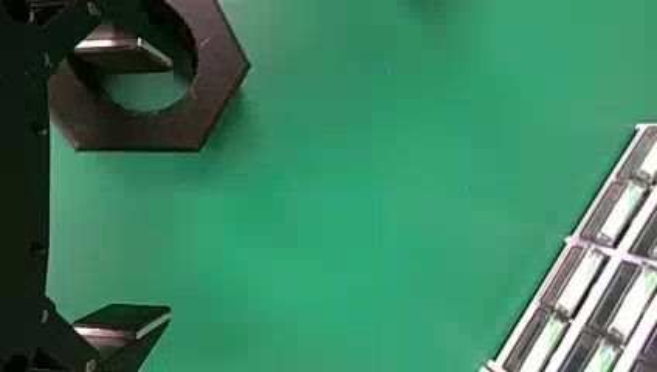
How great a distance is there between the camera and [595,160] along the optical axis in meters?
0.368

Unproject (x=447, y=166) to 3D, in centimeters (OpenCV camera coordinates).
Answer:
(10.0, -1.9, 28.6)

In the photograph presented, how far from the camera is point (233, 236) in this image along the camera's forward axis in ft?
0.738

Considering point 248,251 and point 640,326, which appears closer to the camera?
point 248,251

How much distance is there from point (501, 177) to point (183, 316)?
29.2cm

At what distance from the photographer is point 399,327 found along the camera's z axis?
11.79 inches

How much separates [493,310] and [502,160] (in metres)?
0.158

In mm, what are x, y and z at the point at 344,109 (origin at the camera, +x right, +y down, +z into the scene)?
(10, -57, 240)

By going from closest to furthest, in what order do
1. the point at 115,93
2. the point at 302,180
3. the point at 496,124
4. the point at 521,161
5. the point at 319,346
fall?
the point at 115,93 < the point at 302,180 < the point at 319,346 < the point at 496,124 < the point at 521,161

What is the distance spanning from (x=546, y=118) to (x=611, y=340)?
8.15 inches

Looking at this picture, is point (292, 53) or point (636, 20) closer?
point (292, 53)

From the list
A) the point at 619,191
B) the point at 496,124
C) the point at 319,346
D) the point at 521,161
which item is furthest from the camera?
the point at 619,191

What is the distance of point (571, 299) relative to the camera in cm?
32.4

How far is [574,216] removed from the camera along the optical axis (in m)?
0.371

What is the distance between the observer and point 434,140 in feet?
0.904

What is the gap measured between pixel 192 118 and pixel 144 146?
2.5 centimetres

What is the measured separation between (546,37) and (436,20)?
127 mm

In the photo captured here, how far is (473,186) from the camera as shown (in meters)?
0.303

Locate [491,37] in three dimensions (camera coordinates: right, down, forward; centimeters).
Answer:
(13.6, -12.7, 28.0)

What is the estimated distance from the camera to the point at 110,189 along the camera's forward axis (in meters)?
0.191

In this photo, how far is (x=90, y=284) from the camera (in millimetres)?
197

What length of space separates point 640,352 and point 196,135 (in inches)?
14.76

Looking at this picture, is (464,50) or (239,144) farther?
(464,50)
